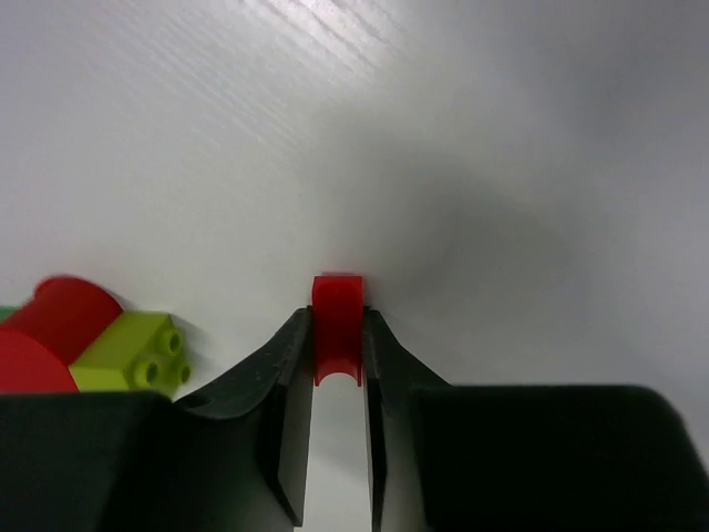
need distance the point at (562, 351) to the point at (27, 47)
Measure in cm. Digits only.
19.0
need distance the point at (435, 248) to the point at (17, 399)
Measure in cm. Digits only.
11.6
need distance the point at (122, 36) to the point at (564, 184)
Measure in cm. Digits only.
12.8
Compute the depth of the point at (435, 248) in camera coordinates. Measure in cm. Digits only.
13.7
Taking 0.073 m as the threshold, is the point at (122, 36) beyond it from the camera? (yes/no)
yes
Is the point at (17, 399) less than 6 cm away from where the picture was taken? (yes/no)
yes
